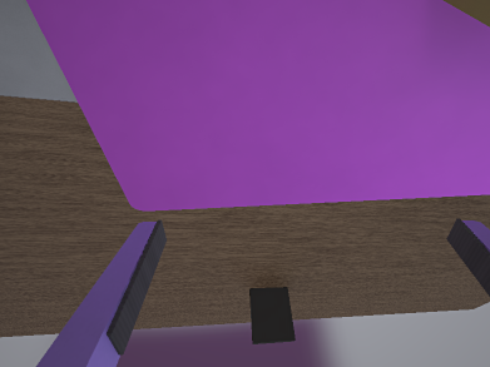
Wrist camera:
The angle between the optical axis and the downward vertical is 50 deg.
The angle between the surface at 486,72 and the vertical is 90 deg.
